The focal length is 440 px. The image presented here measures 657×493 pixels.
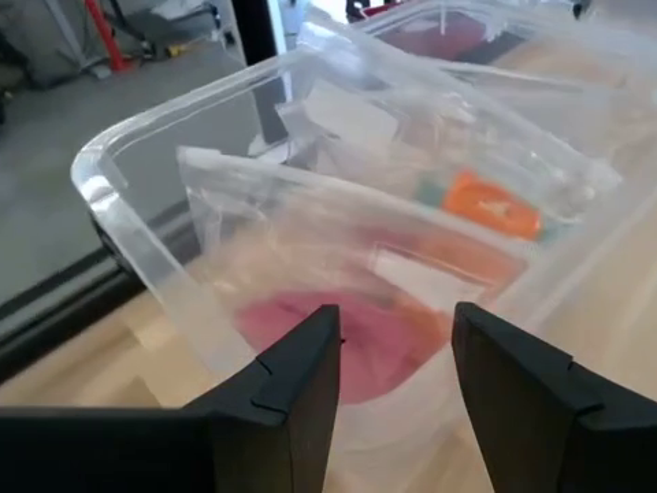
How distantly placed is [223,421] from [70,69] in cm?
343.6

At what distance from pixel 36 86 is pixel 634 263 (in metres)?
3.291

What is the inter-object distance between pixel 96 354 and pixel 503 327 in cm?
30.5

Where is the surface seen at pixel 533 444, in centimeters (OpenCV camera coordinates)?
(3.1, 3.0, 6.6)

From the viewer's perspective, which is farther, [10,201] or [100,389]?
[10,201]

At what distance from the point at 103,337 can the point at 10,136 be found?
2.634 meters

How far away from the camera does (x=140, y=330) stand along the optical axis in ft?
1.058

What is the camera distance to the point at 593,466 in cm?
5.1

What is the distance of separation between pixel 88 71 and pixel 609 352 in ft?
10.865

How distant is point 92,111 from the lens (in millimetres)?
2471

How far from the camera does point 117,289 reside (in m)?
0.345

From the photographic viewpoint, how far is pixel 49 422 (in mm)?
37

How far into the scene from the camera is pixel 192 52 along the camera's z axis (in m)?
2.923

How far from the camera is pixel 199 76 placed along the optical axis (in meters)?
2.642

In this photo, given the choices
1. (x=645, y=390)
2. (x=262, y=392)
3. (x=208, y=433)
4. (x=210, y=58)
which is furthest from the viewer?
(x=210, y=58)

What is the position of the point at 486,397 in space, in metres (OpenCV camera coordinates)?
(0.031, 0.029, 0.084)

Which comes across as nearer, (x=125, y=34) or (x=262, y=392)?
(x=262, y=392)

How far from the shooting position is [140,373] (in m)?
0.298

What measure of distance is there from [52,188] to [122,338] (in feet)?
6.587

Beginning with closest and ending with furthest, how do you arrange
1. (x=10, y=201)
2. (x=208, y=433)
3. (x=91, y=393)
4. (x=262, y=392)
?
(x=208, y=433), (x=262, y=392), (x=91, y=393), (x=10, y=201)

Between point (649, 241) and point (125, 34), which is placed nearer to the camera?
point (649, 241)

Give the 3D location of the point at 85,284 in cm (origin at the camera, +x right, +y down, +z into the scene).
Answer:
(-19.1, 3.0, 35.5)

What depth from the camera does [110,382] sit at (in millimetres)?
296
